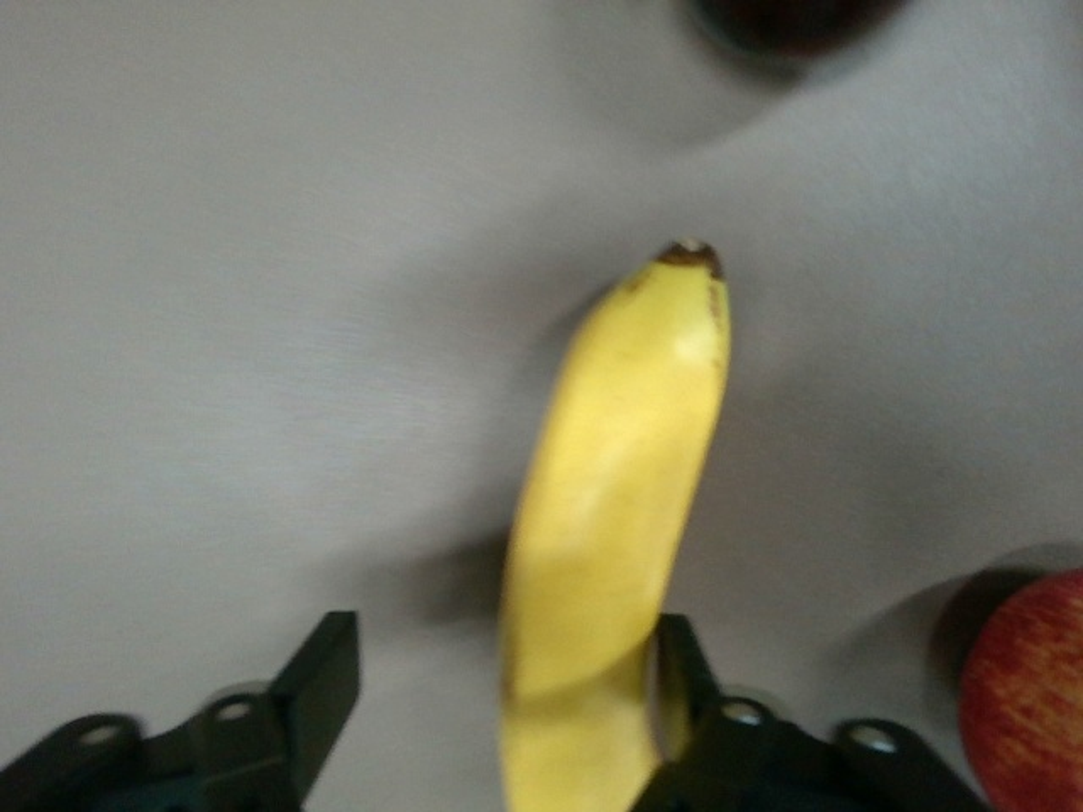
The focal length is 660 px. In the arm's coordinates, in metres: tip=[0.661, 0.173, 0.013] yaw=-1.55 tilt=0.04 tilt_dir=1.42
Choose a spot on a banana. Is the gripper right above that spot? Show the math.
Banana: at (606, 494)
Where the gripper would land: (505, 661)
Error right in the image ≈ 0.025 m
Error up in the image ≈ 0.046 m
Image right, in the arm's axes = (cos(yaw), sin(yaw)) = (cos(-1.55), sin(-1.55)) = (0.021, -1.000)
Image up, in the arm's axes = (-sin(yaw), cos(yaw)) = (1.000, 0.021)
Move = error right * image right + error up * image up = 0.025 * (0.021, -1.000) + 0.046 * (1.000, 0.021) = (0.047, -0.024) m
Target = tip + move = (0.661, 0.173) + (0.047, -0.024) = (0.708, 0.149) m
Distance to move = sqrt(0.047^2 + (-0.024)^2) = 0.053 m
Lined up (within 0.02 m)? 0.053 >= 0.02, so no
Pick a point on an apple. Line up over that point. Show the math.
Apple: at (1021, 684)
Where the gripper would land: (505, 661)
Error right in the image ≈ 0.114 m
Error up in the image ≈ 0.003 m
Image right, in the arm's axes = (cos(yaw), sin(yaw)) = (cos(-1.55), sin(-1.55)) = (0.021, -1.000)
Image up, in the arm's axes = (-sin(yaw), cos(yaw)) = (1.000, 0.021)
Move = error right * image right + error up * image up = 0.114 * (0.021, -1.000) + 0.003 * (1.000, 0.021) = (0.005, -0.114) m
Target = tip + move = (0.661, 0.173) + (0.005, -0.114) = (0.666, 0.059) m
Distance to move = sqrt(0.005^2 + (-0.114)^2) = 0.114 m
Lined up before the move (within 0.02 m)? 0.114 >= 0.02, so no
